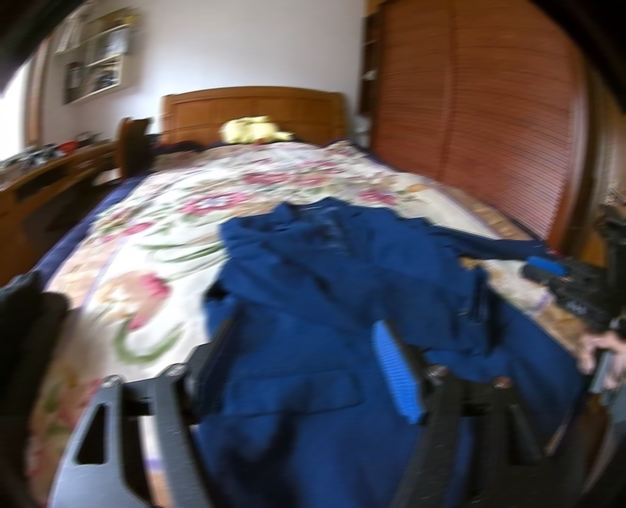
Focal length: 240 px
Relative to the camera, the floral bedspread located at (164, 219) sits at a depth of 535 mm.
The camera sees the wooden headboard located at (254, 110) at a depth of 1478 mm.
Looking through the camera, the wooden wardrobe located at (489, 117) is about 635 mm away.
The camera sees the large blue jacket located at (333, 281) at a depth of 344 mm.
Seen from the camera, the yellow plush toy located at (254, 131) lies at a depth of 1391 mm.
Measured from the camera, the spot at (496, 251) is 443 mm away.
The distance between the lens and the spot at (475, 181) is 810 mm.
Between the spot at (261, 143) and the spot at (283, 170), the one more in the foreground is the spot at (283, 170).
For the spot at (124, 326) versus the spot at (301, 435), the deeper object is the spot at (124, 326).
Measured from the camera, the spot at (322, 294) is 307 mm away.
